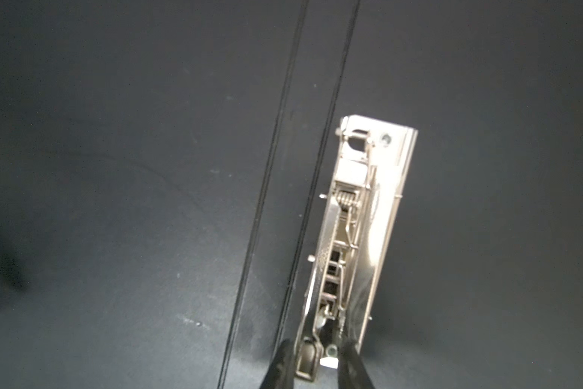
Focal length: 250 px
### Give the along-axis distance from the fingertip plane to the metal clip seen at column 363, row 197. Use a full sentence.
In the gripper's forward direction, the gap from the tips to the metal clip measures 37 mm.

